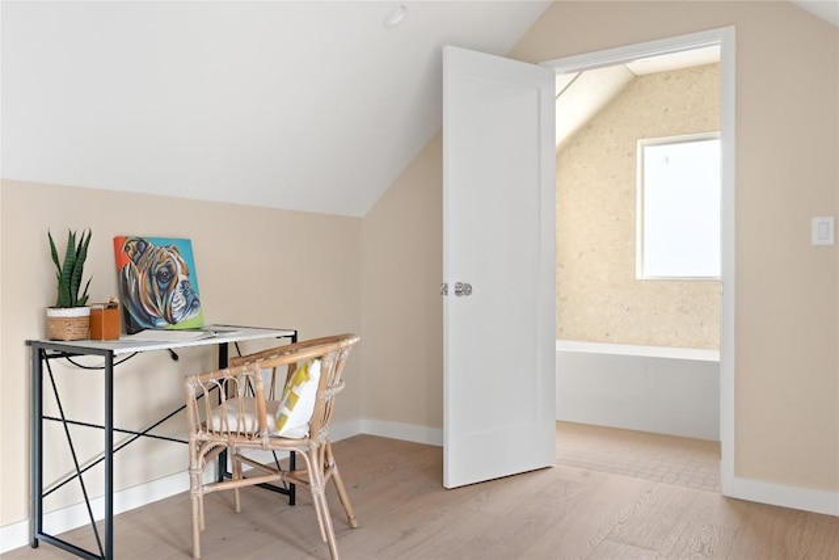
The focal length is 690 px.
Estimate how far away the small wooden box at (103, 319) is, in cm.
240.6
